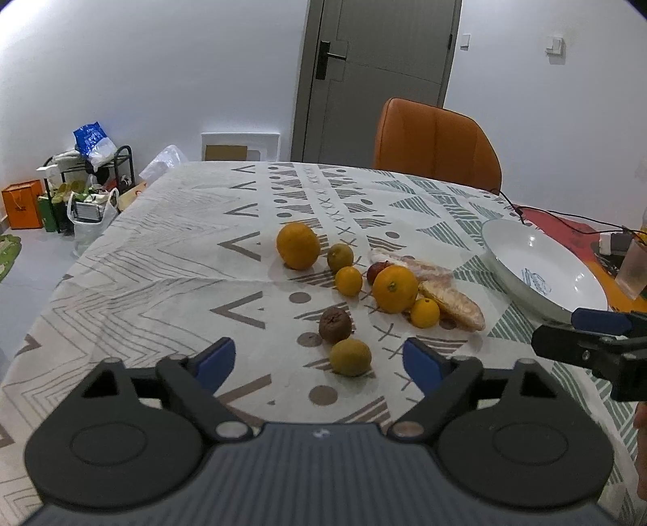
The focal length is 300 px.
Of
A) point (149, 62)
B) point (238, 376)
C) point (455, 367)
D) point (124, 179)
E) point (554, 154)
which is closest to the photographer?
point (455, 367)

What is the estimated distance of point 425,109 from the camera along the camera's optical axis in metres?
0.77

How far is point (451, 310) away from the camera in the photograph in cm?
22.8

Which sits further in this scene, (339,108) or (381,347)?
(339,108)

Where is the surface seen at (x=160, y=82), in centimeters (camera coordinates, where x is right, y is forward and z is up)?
(-88.7, 124.7, 103.9)

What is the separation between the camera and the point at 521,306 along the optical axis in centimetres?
27.1

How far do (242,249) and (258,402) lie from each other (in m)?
0.16

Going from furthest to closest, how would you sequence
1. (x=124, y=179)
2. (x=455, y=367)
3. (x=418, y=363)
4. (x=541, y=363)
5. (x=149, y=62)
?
(x=124, y=179) > (x=149, y=62) > (x=541, y=363) > (x=418, y=363) > (x=455, y=367)

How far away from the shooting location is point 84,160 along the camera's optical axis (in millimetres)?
1232

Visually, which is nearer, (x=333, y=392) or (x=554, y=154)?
(x=333, y=392)

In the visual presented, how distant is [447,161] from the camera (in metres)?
0.82

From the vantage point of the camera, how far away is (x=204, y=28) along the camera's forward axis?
3.657ft

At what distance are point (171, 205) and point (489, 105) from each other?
4.816 feet

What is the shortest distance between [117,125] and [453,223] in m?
1.85

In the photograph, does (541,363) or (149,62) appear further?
(149,62)

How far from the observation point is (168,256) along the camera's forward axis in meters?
0.26

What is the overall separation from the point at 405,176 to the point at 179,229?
43.6 centimetres

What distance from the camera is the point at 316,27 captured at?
1.20 meters

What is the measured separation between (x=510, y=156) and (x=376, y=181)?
0.99 metres

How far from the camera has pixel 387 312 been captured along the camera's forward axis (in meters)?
0.24

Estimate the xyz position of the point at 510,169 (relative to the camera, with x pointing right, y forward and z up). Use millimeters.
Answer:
(827, 1071, 441)

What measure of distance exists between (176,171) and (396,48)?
60.02 inches

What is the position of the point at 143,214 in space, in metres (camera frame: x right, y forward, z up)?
(-0.218, 0.320, 0.069)
